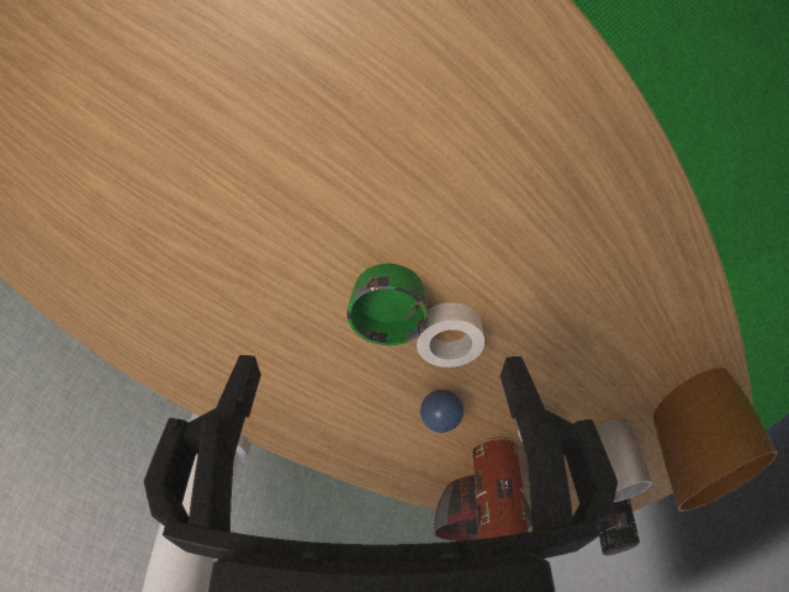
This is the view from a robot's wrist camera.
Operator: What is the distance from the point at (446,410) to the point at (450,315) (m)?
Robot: 0.096 m
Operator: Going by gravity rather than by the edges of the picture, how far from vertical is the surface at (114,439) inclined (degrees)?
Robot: 0°
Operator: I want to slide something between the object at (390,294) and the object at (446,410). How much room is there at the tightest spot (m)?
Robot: 0.082 m
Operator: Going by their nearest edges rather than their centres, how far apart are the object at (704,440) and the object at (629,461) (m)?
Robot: 0.025 m
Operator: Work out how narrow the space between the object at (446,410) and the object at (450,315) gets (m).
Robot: 0.042 m
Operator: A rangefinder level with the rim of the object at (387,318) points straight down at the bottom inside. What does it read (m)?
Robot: 0.020 m
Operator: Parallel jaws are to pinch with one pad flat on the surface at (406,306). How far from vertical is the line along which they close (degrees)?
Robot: 0°
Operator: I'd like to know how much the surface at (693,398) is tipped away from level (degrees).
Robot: 84°
